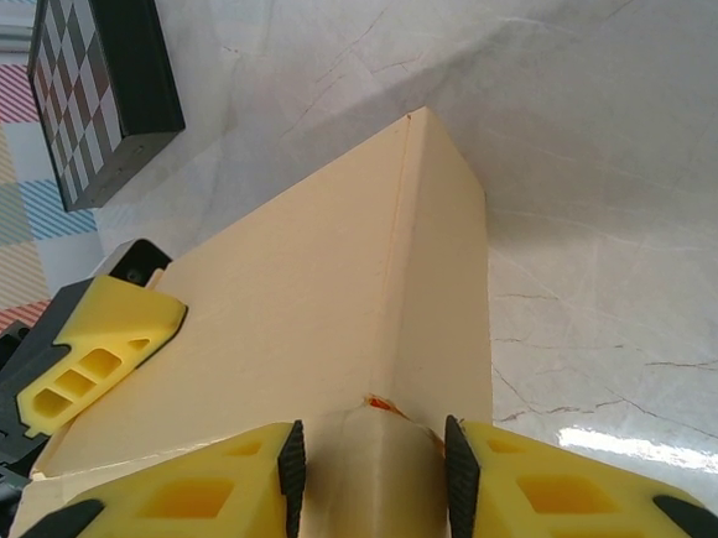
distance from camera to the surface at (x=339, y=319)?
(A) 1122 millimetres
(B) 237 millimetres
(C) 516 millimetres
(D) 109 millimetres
D
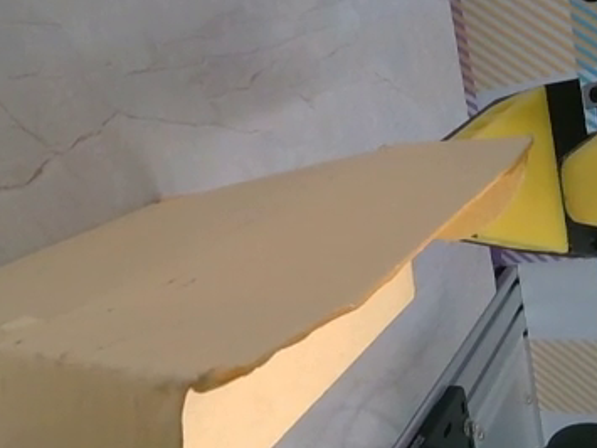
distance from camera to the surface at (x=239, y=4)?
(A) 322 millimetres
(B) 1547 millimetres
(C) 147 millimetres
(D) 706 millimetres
A
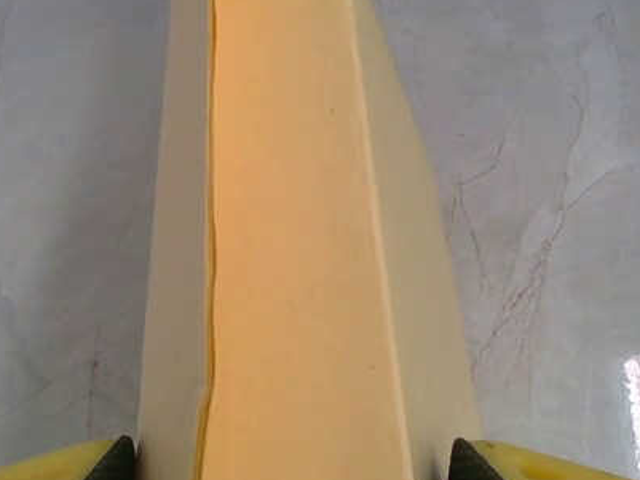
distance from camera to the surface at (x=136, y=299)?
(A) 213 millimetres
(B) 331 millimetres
A
